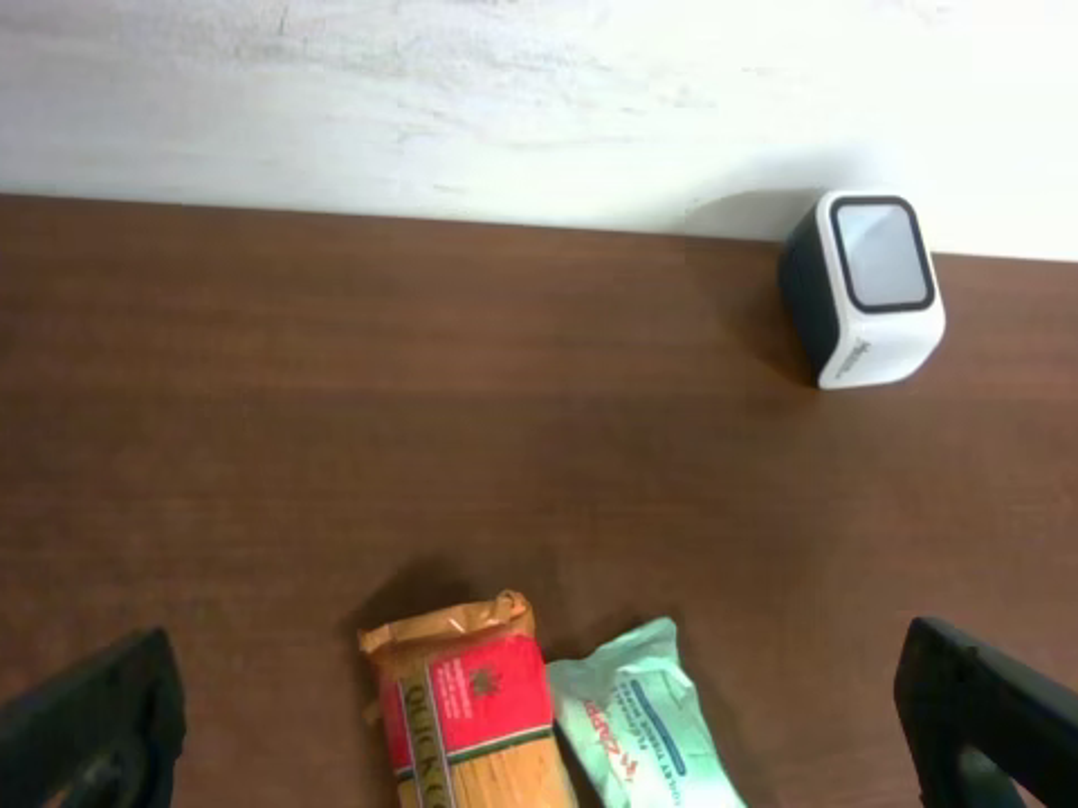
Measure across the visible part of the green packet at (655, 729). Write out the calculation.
True size ≈ 6.6 cm
Endpoints: (579, 758), (699, 713)
Size in pixels = sqrt((699 - 579)^2 + (758 - 713)^2) = 128 px
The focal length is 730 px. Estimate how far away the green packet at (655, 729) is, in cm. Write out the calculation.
Distance = focal length * true size / size in pixels = 730 * 6.6 / 128 = 37.6 cm
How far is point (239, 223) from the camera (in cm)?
50.4
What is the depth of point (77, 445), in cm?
40.6
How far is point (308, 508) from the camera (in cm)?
41.5
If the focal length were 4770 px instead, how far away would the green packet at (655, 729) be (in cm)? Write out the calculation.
Distance = focal length * true size / size in pixels = 4770 * 6.6 / 128 = 246.0 cm
